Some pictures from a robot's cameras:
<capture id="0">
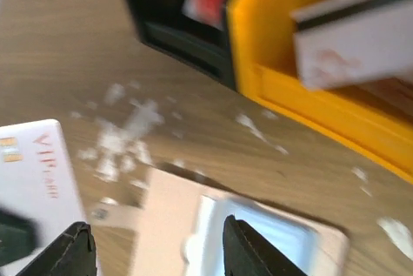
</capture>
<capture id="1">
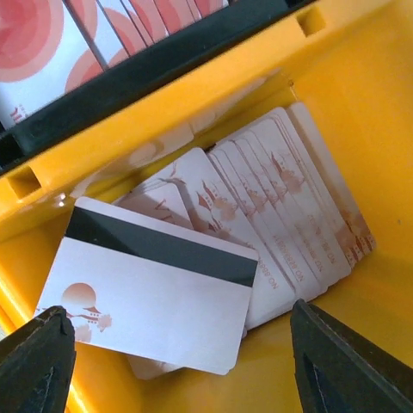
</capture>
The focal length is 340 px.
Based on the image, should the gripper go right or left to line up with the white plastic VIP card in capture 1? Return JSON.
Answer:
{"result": "right"}
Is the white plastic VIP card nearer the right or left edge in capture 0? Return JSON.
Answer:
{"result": "left"}
